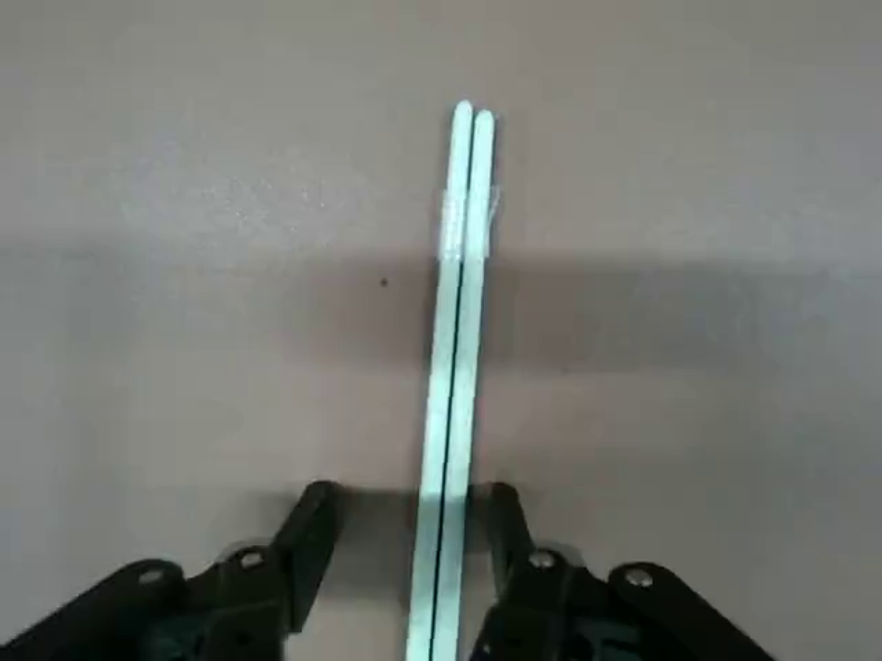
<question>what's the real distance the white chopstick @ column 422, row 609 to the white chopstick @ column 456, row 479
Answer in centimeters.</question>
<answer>4</answer>
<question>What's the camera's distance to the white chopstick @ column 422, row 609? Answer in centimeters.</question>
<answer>15</answer>
